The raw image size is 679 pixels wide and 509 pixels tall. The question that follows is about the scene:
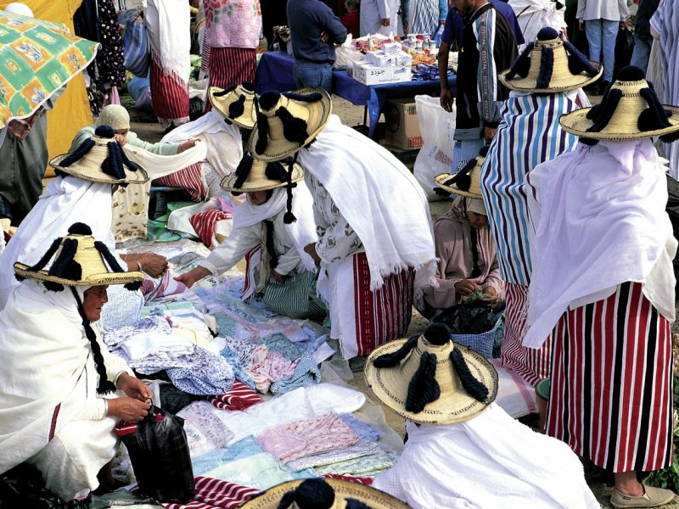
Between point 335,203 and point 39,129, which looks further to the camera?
point 39,129

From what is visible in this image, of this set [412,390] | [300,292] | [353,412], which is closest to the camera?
[412,390]

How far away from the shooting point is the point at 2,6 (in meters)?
7.92

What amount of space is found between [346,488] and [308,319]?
3.52 m

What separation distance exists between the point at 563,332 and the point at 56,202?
109 inches

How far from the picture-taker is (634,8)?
12191 mm

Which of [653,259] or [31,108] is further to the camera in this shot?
[31,108]

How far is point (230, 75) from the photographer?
10.1 metres

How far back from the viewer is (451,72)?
9.08m

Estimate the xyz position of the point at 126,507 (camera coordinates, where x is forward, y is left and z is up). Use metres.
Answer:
(3.79, 0.90, -1.07)

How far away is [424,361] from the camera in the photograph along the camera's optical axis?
306 centimetres

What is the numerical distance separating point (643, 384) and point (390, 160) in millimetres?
2060

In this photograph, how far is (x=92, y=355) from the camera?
388cm

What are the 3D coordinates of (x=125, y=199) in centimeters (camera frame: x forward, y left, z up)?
(707, 169, 43)

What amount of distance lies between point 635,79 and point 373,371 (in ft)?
5.77

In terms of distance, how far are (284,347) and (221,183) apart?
45.2 inches

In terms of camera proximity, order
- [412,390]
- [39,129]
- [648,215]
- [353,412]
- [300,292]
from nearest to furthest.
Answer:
[412,390], [648,215], [353,412], [300,292], [39,129]

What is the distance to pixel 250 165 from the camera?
555 cm

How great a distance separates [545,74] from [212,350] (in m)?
2.43

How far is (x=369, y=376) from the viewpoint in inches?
129

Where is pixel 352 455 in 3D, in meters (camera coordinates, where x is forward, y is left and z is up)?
(4.34, -0.06, -0.97)

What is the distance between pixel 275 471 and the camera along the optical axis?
13.7ft

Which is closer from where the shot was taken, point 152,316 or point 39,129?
point 152,316
